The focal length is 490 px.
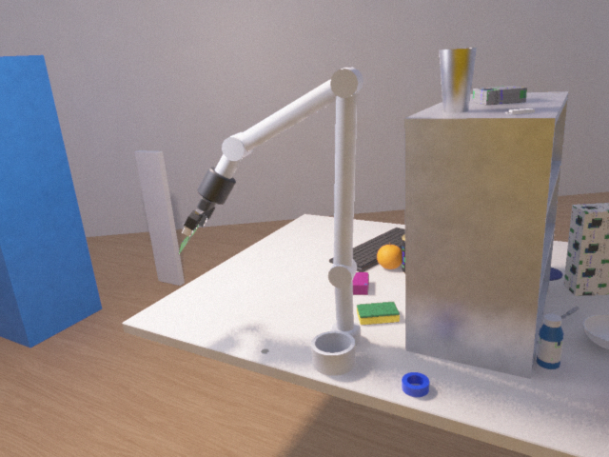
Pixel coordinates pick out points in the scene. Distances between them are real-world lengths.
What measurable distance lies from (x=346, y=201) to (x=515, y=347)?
1.391 feet

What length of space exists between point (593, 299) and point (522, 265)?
0.47 meters

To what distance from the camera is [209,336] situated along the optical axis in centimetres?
117.4

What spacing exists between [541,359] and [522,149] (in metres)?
0.43

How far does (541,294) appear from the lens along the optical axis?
122.2 centimetres

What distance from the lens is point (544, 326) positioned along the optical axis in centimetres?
95.6

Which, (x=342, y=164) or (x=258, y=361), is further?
(x=258, y=361)

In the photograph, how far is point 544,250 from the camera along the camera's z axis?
1081mm

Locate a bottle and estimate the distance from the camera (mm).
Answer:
(550, 343), 949 mm

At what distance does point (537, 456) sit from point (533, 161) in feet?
1.58

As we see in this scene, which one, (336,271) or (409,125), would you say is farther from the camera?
(336,271)

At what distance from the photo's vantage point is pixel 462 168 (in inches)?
34.58

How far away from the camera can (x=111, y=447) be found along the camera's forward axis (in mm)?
2021

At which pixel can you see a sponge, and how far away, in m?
[378, 312], 1.173 m

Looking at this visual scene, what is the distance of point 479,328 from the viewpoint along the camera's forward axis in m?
0.96

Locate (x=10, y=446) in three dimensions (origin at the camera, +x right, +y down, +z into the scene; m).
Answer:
(-1.229, 0.910, 2.068)

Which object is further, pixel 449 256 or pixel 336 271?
pixel 336 271

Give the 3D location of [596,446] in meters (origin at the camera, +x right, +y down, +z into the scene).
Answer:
(0.460, 0.343, 0.779)

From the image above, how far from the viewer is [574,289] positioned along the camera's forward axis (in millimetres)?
1234
